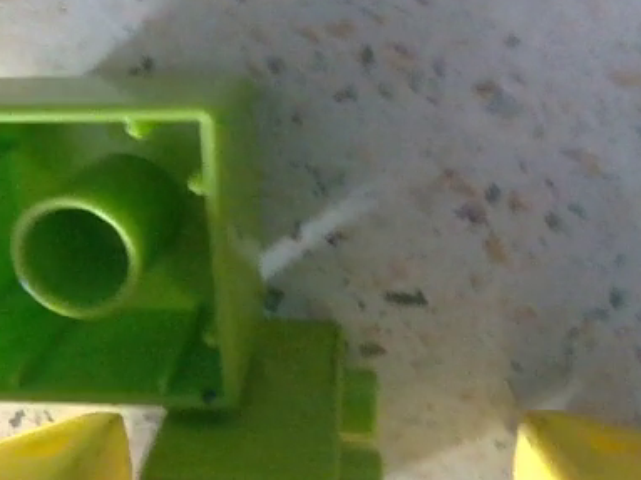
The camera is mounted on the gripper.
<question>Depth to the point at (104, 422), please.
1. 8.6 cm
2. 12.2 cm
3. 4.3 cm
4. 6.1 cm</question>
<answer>1.</answer>
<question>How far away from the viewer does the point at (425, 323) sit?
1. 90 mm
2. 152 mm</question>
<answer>1.</answer>
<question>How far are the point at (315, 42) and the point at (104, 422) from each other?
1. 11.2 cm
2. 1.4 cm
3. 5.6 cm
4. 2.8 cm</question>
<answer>3.</answer>
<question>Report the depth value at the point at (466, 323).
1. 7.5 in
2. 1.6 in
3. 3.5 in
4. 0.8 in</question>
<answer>3.</answer>
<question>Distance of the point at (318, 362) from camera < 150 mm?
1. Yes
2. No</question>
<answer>1.</answer>
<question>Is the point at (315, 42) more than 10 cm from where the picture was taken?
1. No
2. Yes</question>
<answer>1.</answer>
